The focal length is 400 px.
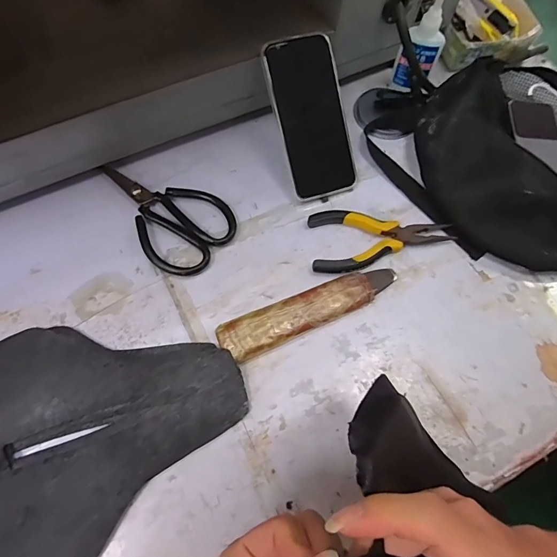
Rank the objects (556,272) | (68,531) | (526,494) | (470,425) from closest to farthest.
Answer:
(68,531) < (470,425) < (556,272) < (526,494)

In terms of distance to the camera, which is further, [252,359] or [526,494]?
[526,494]

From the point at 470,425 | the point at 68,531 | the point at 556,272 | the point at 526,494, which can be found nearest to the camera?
the point at 68,531

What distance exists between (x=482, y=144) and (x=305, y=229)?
211 millimetres

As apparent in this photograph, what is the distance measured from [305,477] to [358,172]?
13.11 inches

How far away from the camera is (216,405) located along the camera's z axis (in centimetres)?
35.5

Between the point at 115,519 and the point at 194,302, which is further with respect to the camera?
the point at 194,302

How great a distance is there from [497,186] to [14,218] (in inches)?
20.31

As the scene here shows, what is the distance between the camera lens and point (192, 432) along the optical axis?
13.66 inches

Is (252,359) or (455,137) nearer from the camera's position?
(252,359)

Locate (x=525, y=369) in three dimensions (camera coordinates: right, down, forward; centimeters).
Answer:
(24.3, 9.0, 39.1)

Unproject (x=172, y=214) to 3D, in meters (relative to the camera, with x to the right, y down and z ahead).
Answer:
(-0.115, -0.070, 0.431)

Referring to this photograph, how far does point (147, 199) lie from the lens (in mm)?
434

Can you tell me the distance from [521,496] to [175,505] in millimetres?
1254

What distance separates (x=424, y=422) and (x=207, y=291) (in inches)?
9.64

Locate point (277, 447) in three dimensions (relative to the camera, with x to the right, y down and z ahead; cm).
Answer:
(-0.1, 15.2, 35.7)

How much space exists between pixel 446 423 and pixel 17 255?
0.458m

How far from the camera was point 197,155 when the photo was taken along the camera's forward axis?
0.473 metres

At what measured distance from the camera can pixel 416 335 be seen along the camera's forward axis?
400 millimetres

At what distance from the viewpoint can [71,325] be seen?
1.274ft

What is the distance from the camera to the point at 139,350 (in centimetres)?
38.2

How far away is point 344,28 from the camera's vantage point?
0.429m

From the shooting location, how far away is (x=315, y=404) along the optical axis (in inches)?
14.56
